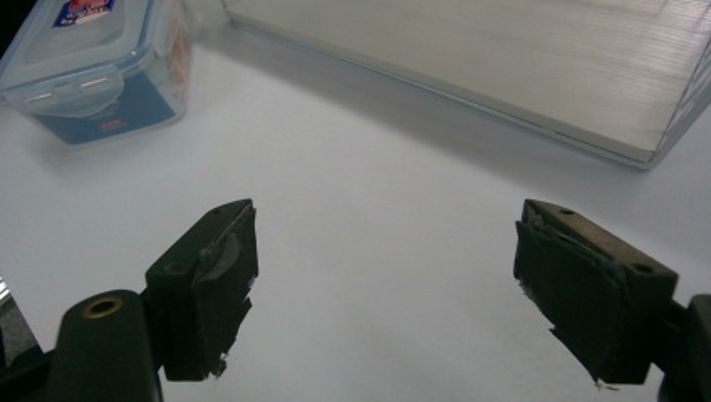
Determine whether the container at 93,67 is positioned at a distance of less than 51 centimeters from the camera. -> yes
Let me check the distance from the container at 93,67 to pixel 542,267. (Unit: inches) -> approx. 12.3 inches
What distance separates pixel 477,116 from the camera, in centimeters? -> approx. 26.0 centimeters
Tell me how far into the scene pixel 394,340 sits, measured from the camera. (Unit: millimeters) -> approx. 188 millimeters
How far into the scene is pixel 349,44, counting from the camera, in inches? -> approx. 12.1 inches
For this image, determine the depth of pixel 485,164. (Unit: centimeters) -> approx. 23.7 centimeters
